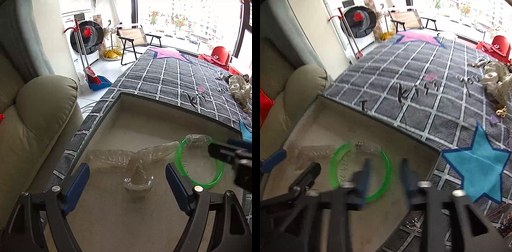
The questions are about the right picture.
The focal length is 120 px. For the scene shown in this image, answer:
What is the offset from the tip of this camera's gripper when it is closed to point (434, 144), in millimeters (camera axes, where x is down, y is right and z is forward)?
(-21, 62, 13)

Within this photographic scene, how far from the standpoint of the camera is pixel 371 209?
4.39 inches

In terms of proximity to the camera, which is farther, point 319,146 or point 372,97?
point 372,97

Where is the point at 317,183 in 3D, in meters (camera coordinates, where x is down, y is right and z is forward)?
(0.079, -0.097, 0.134)

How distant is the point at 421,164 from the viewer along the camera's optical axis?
0.396 feet

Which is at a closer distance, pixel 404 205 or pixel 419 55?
pixel 404 205

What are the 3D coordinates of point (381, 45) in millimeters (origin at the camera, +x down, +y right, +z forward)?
(-245, -15, 302)

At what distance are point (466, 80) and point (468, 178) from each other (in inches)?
7.14

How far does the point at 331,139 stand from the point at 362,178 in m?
0.10

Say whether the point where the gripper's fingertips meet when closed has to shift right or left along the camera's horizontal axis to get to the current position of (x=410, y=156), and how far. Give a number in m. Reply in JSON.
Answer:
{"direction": "right", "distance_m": 0.027}

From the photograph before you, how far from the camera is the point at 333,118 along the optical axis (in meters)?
0.18

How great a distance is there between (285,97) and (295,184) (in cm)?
59.1

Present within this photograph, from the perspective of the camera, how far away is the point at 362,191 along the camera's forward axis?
7.3 centimetres

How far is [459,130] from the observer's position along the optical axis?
142 millimetres

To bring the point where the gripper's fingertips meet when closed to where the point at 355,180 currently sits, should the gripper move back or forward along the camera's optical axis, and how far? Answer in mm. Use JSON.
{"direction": "back", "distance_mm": 44}

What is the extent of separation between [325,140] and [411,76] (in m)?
0.18

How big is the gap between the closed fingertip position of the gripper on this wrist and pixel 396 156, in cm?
1.6

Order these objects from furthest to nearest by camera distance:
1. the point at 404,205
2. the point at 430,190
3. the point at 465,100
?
the point at 465,100, the point at 404,205, the point at 430,190

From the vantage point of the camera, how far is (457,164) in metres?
0.12

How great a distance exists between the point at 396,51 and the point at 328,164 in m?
0.29

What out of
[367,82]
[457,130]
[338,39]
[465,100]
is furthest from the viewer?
[338,39]

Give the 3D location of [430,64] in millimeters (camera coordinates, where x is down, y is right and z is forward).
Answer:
(-133, 95, 219)

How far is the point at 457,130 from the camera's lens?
0.14m

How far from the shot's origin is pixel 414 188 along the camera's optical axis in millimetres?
72

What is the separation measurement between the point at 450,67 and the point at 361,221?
12.26 inches

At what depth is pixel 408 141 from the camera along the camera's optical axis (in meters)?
0.12
